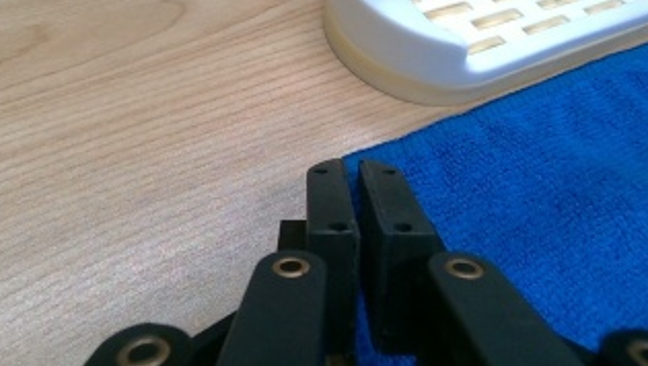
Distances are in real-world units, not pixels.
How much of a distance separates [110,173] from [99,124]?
1.6 cm

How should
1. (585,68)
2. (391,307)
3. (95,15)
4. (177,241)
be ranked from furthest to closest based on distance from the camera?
1. (585,68)
2. (95,15)
3. (177,241)
4. (391,307)

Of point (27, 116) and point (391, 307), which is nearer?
point (391, 307)

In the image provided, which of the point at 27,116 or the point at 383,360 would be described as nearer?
the point at 383,360

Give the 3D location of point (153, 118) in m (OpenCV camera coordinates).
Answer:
(-0.047, -0.018, 0.120)

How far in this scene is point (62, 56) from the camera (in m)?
0.125

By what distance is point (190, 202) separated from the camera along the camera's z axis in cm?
11.0

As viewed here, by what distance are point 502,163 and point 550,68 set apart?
2.33 inches

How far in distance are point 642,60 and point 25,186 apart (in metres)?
0.207

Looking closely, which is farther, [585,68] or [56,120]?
[585,68]

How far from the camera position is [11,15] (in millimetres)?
129

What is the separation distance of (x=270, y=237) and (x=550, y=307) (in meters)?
0.063

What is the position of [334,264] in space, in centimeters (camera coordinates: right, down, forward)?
(0.2, 1.4, 7.7)

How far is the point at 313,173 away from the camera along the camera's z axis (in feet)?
0.321

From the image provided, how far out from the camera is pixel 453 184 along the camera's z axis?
0.109m

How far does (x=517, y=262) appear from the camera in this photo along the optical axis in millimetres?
98

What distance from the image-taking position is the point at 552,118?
145 millimetres

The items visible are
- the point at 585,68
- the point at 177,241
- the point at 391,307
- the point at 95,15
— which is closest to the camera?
the point at 391,307

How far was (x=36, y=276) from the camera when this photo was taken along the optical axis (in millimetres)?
94

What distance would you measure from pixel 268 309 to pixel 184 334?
0.012 metres

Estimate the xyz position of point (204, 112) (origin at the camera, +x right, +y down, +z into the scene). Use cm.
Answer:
(-3.4, -2.0, 12.4)

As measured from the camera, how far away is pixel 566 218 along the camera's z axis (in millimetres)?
107
